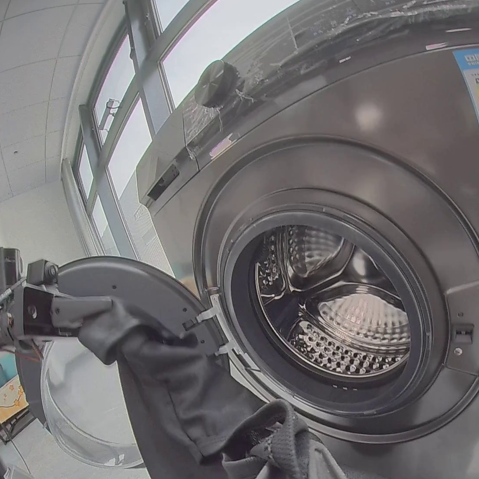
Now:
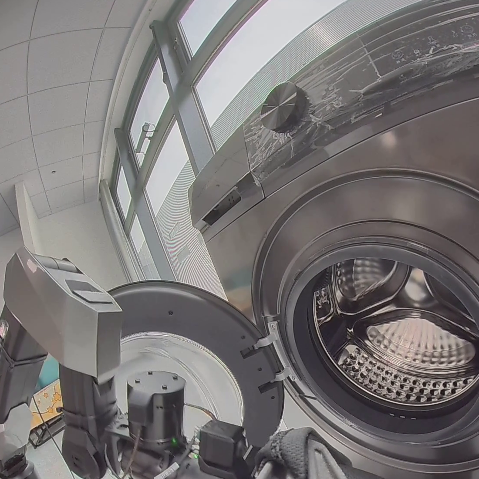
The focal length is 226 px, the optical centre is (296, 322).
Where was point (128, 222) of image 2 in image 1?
[90, 203]
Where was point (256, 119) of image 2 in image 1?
[194, 95]
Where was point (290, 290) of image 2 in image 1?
[226, 261]
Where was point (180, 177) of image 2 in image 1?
[143, 154]
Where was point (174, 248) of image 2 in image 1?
[138, 231]
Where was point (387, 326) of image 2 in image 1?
[339, 303]
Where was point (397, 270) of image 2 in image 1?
[344, 246]
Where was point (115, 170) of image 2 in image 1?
[77, 149]
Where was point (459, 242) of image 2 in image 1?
[375, 205]
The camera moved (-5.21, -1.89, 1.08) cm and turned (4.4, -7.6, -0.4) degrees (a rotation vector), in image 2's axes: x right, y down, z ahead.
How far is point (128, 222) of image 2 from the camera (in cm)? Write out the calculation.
Match in image 1: (90, 203)
Lens distortion: too large to triangulate
Depth ≈ 277.1 cm
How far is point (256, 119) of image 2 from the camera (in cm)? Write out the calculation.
Match in image 1: (194, 95)
Lens distortion: too large to triangulate
Depth ≈ 23.0 cm
